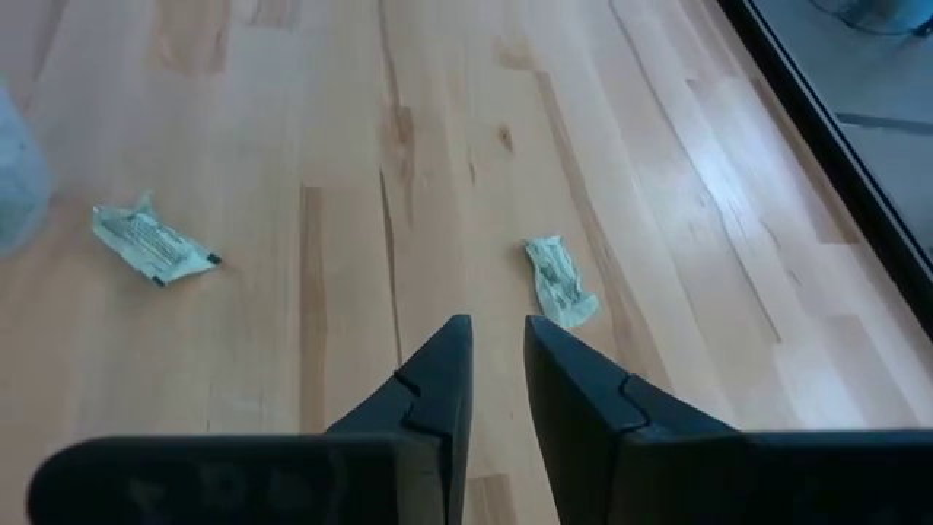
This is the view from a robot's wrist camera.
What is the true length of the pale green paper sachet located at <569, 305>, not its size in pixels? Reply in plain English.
In real life, the pale green paper sachet located at <569, 305> is about 2.1 inches long.
